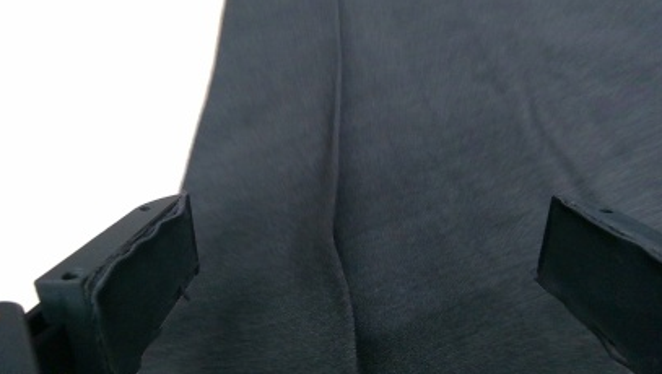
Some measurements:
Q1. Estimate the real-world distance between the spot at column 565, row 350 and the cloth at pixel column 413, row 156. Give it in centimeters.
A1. ~9.3 cm

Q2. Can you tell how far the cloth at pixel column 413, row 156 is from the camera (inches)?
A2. ~6.3 in

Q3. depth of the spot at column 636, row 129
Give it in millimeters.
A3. ~157 mm

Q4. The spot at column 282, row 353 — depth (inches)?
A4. ~5.2 in

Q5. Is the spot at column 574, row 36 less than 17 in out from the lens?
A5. Yes

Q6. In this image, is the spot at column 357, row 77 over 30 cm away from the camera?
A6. No

